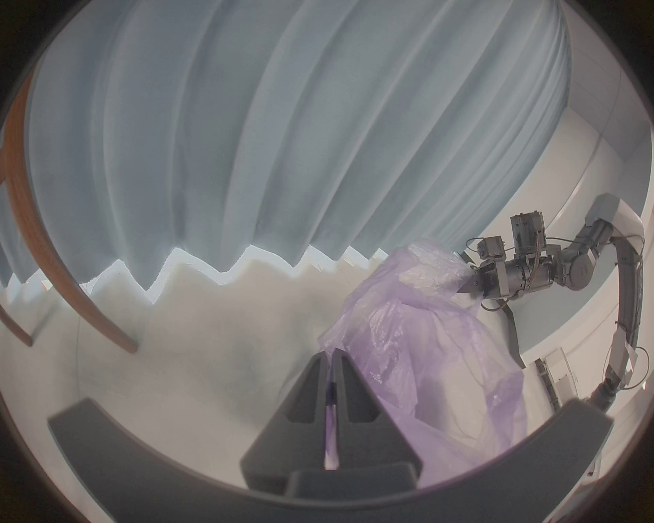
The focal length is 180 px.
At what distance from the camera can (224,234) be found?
0.334 metres

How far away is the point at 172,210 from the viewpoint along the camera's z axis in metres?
0.312

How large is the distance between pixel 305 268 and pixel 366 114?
0.459 m

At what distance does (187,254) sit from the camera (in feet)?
1.286

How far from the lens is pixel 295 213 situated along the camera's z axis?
430 millimetres

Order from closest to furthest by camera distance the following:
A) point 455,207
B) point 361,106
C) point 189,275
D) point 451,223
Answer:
point 361,106 < point 189,275 < point 455,207 < point 451,223

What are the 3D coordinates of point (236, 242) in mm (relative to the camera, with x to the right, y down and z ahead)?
(-213, -47, 390)

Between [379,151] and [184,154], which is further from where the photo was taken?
[379,151]

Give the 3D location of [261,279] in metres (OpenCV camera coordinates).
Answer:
(-0.184, 0.048, 0.475)

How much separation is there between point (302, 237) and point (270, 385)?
0.360 metres

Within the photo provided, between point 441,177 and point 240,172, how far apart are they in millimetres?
703

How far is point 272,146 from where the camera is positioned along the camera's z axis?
30.0 centimetres

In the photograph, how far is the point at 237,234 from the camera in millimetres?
376

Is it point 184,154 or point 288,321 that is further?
point 288,321

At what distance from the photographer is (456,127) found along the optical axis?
381 millimetres

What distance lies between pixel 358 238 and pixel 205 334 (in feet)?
1.951

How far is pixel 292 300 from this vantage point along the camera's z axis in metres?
0.478

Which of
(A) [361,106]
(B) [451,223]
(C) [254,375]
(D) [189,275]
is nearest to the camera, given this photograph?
(A) [361,106]

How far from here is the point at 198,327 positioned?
0.311m

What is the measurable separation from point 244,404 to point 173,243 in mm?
409

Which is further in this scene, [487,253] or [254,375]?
[254,375]

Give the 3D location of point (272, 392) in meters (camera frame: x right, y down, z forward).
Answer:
(-0.110, 0.263, 0.298)

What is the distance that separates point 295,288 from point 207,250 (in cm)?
25.9
